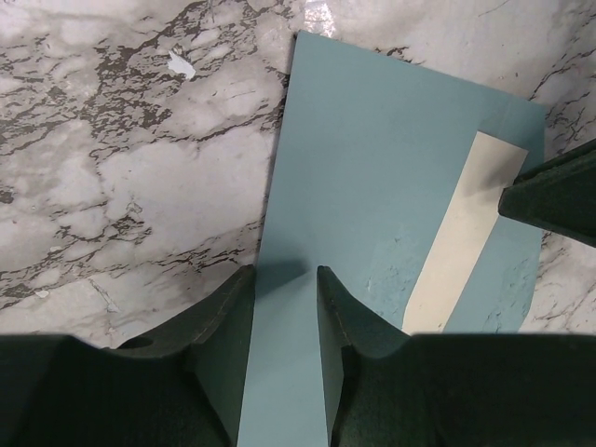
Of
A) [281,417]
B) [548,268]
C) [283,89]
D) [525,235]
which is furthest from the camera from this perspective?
[548,268]

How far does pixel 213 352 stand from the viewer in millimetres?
79

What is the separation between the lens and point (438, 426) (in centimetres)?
2.9

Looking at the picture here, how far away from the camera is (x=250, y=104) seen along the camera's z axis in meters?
0.129

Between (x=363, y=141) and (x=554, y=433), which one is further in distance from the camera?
(x=363, y=141)

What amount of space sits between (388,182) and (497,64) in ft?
0.235

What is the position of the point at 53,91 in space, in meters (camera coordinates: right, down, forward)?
(-0.074, -0.041, 0.108)

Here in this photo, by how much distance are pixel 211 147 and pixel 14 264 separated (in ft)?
0.250

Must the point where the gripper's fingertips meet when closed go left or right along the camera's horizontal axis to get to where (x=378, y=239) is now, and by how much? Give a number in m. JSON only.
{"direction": "right", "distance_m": 0.042}

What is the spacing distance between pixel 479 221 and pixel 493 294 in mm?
54

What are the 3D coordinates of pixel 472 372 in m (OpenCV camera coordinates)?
(0.015, 0.013, 0.031)

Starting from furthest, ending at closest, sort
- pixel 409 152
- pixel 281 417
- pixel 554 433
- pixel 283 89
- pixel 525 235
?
pixel 525 235 → pixel 281 417 → pixel 409 152 → pixel 283 89 → pixel 554 433

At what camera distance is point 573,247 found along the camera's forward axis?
22.9cm

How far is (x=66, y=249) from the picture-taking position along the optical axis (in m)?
0.124

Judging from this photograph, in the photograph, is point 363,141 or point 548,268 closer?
point 363,141

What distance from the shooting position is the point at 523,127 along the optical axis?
17.8 cm

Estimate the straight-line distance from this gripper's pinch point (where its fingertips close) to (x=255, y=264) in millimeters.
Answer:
13

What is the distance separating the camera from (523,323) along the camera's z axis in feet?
0.787

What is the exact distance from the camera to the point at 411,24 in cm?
14.0

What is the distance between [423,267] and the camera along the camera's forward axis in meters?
0.184

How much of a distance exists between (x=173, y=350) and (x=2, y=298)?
97 mm

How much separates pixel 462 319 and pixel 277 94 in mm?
163

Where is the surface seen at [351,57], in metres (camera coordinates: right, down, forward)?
(0.019, -0.064, 0.136)

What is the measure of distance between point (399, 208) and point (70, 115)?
131 millimetres

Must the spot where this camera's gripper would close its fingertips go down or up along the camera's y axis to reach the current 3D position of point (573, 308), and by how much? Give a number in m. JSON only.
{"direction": "down", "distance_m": 0.038}

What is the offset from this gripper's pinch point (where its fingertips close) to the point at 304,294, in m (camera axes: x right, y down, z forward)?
(0.008, 0.011, 0.016)

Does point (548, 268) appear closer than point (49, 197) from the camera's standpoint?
No
